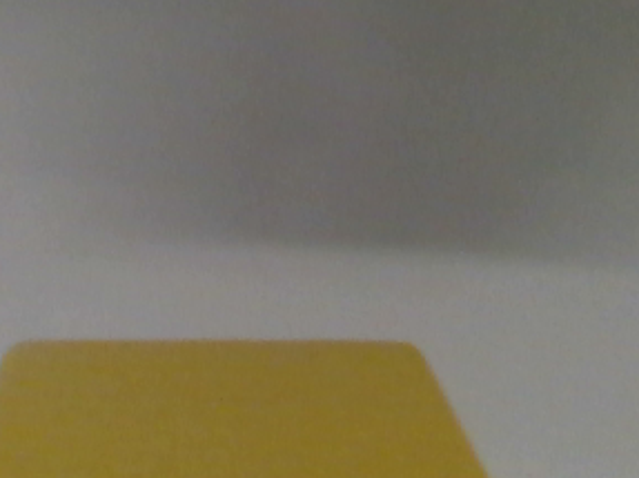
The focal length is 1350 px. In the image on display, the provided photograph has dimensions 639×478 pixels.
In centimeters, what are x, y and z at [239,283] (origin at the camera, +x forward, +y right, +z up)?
(21.1, -1.2, -0.7)

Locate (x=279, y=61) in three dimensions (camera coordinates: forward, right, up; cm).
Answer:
(20.2, -0.6, 2.7)

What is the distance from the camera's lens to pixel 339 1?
20.0 cm

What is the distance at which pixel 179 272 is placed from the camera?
209 millimetres

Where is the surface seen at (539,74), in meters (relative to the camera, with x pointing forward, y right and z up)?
(0.206, 0.033, 0.025)

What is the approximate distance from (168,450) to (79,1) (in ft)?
0.346

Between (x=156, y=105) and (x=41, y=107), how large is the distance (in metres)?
0.017

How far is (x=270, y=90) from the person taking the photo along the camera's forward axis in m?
0.203

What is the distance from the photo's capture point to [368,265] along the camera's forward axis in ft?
0.693

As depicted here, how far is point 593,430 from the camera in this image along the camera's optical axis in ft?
0.725

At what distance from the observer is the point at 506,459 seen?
0.726 ft

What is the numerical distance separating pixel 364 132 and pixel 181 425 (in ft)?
0.322

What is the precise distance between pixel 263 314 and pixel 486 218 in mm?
37

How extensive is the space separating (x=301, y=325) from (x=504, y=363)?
3.2cm

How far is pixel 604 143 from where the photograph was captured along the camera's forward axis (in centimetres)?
20.9

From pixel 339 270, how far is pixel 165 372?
0.275 ft

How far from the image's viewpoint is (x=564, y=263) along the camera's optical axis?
214mm

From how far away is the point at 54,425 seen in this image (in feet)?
0.373
